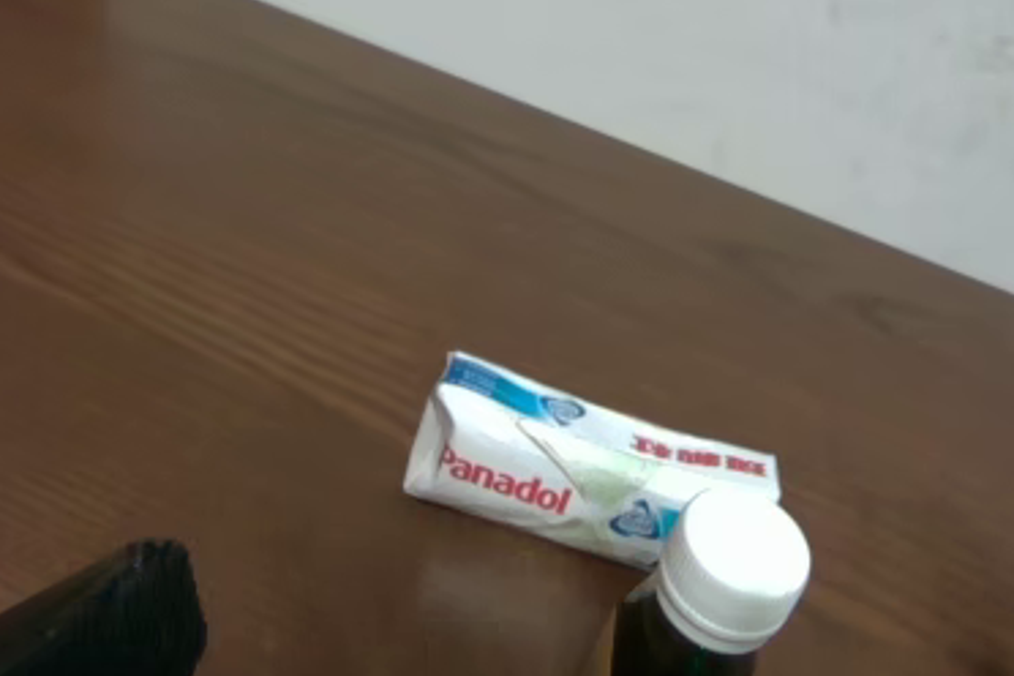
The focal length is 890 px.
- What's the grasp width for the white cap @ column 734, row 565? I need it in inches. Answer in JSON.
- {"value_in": 1.1}
